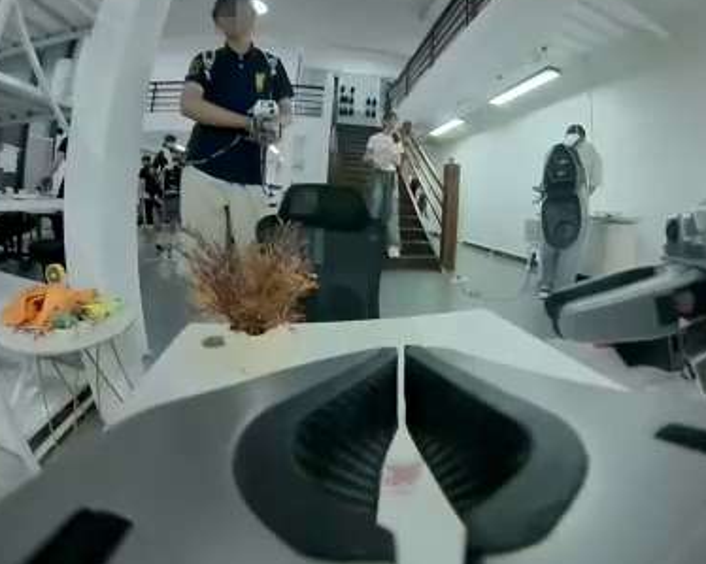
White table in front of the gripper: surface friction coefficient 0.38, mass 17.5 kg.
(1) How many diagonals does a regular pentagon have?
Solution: Five
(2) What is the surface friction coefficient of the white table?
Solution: The white table's surface friction coefficient is 0.38.
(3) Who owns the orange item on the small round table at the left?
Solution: Can't tell from the photo
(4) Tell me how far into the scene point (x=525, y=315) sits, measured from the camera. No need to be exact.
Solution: I'd say 1.9 metres.
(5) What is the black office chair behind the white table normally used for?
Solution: Sitting on
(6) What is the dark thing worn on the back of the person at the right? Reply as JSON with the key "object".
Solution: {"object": "backpack"}
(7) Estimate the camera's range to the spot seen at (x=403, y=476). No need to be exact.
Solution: About 0.3 metres from the camera.
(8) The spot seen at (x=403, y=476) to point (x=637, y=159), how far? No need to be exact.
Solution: They're about 2.9 metres apart.
